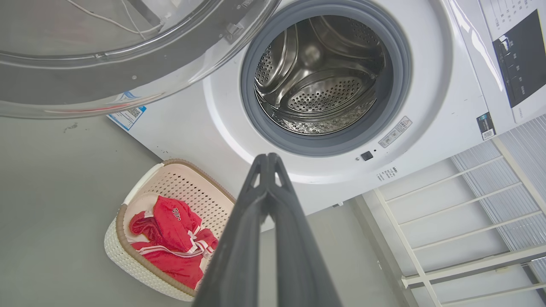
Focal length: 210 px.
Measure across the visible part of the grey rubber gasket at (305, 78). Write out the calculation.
Actual span: about 33.7 cm
Edges: (241, 78), (409, 78)
Apparent span = 409 - 241 = 168 px
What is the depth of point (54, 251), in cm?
36.1
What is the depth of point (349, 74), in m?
0.762
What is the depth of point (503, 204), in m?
1.287
